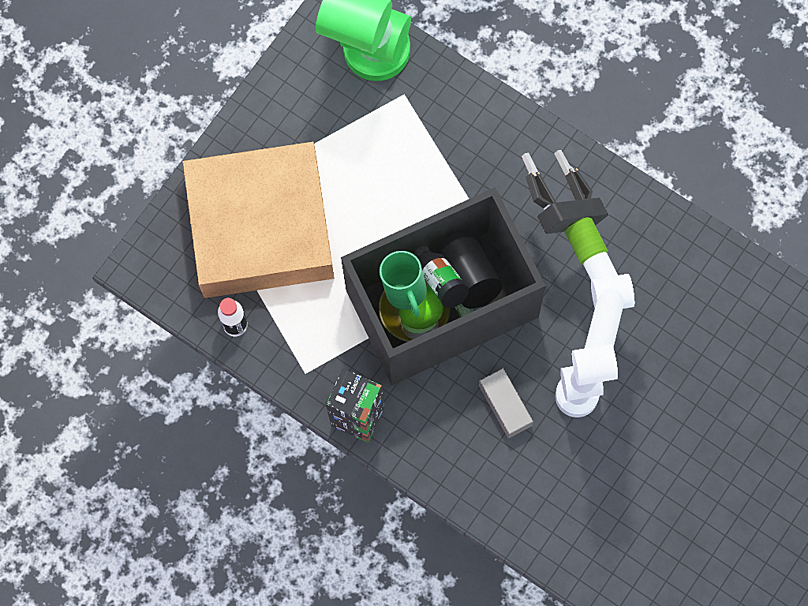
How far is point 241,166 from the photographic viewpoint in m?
3.542

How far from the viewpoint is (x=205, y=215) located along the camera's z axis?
351.8 cm

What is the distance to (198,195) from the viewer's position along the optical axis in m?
3.528

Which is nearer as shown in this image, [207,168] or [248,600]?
[207,168]

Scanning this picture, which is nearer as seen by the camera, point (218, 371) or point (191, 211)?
point (191, 211)

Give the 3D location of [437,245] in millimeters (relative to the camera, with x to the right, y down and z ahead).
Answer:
(61, -105, 3526)

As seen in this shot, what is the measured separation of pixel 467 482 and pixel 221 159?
0.744m

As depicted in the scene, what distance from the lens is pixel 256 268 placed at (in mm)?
3490

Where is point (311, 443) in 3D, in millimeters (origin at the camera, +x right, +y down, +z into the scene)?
(-212, 320, 4403)

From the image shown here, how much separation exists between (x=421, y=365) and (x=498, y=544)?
1.147 ft

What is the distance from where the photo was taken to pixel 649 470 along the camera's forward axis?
11.419 ft

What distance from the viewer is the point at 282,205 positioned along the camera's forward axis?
138.62 inches

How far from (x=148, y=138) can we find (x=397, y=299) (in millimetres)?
1431

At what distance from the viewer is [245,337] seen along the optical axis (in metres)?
3.554

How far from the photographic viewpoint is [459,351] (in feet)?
11.544

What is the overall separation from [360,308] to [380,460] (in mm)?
280

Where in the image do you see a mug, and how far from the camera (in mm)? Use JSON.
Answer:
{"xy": [471, 267], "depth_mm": 3407}

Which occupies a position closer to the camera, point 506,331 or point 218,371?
point 506,331
